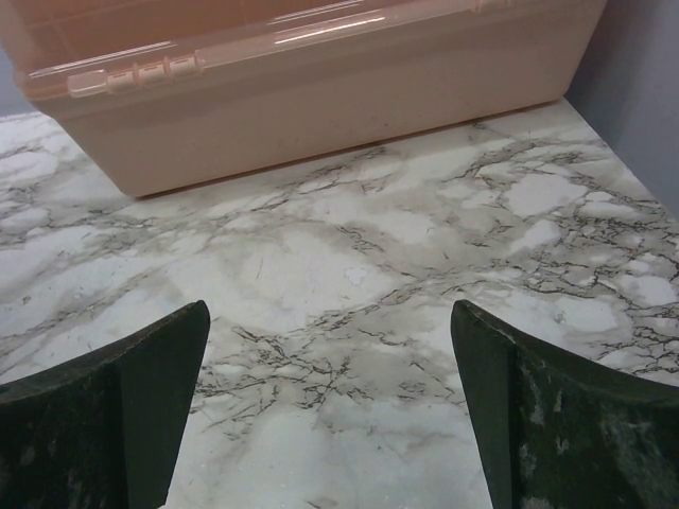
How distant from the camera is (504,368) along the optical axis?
98 mm

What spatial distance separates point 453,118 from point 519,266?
0.156m

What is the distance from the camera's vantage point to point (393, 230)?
0.300 metres

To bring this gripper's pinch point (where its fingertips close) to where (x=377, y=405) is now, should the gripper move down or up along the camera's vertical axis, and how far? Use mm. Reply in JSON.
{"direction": "down", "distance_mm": 59}

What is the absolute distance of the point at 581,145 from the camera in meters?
0.333

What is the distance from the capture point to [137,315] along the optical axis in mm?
280

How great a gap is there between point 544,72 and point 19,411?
389 mm

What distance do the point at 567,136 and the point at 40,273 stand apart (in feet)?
1.431

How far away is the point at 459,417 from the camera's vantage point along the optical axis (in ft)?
0.695

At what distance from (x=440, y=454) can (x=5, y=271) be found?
348 mm

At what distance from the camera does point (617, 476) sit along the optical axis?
0.061 m

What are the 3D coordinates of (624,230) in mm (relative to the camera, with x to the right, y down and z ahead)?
(187, -18, 273)

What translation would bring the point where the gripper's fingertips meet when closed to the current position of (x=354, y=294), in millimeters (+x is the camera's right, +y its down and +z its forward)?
(14, 4, 120)

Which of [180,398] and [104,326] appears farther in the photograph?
[104,326]

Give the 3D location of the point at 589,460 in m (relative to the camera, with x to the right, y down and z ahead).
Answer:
(0.039, 0.032, 0.065)

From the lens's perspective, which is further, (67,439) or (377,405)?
(377,405)

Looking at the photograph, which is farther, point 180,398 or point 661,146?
point 661,146

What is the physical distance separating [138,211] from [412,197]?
229mm

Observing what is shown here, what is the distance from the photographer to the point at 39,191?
390 millimetres

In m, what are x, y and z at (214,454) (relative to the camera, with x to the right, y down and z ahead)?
(-0.067, 0.103, 0.215)

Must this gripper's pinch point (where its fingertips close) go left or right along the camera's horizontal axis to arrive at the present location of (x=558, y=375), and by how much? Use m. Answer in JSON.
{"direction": "right", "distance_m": 0.048}

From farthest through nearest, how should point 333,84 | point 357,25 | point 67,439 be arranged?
point 333,84, point 357,25, point 67,439

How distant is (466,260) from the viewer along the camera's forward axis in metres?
0.275

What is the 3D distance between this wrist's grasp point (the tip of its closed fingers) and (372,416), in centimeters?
9.6

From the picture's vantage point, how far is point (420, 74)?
31.3 centimetres

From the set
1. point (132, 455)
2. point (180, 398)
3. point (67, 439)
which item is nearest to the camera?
point (67, 439)

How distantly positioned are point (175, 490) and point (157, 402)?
12.8cm
